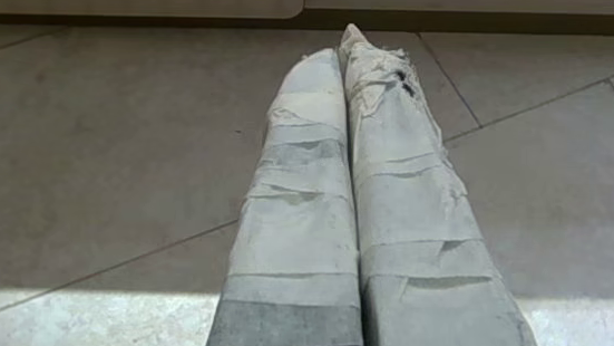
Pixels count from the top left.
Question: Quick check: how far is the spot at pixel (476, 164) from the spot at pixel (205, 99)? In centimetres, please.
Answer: 33.5 cm

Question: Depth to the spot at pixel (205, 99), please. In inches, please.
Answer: 34.5 in

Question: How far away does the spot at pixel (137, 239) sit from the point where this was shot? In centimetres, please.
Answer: 78.0 cm

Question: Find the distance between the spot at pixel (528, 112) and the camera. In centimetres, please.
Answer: 88.8 cm

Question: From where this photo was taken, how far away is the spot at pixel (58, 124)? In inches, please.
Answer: 33.4 in

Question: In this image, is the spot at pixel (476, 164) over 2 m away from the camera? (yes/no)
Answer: no

